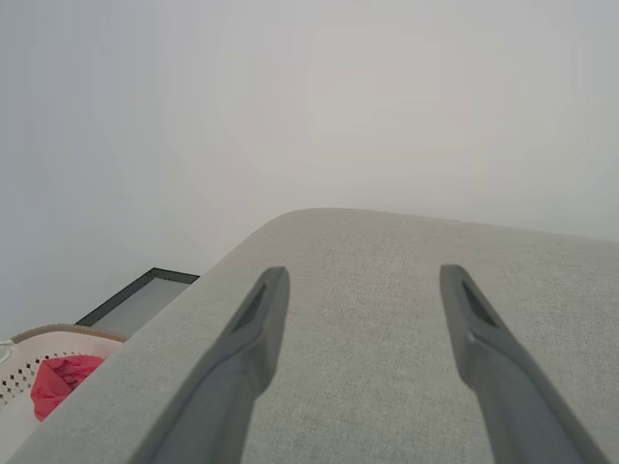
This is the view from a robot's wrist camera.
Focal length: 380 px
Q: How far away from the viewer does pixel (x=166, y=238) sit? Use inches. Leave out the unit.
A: 41.6
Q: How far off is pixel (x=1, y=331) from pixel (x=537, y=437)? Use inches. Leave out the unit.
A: 43.1
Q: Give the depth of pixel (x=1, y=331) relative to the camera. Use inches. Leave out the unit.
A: 35.4
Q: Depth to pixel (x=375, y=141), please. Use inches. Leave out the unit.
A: 27.5
